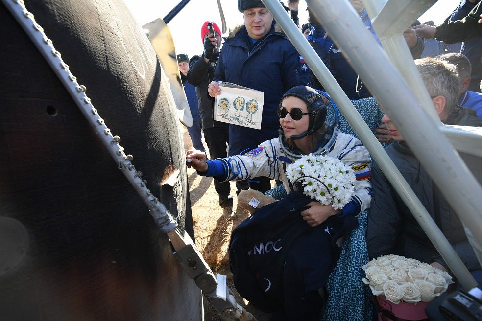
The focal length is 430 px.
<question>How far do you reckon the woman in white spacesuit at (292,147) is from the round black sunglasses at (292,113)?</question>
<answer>Around 0.17 meters, point to point.</answer>
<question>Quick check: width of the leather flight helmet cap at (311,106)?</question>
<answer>0.21 meters wide.</answer>
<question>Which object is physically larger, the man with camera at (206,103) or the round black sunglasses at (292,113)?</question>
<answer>The man with camera wins.</answer>
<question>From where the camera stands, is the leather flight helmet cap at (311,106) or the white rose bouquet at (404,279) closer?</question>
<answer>Closer: the white rose bouquet</answer>
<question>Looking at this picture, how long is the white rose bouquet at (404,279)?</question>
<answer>Somewhere around 0.31 meters.</answer>
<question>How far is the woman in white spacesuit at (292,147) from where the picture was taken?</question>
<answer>Approximately 2.05 meters.</answer>
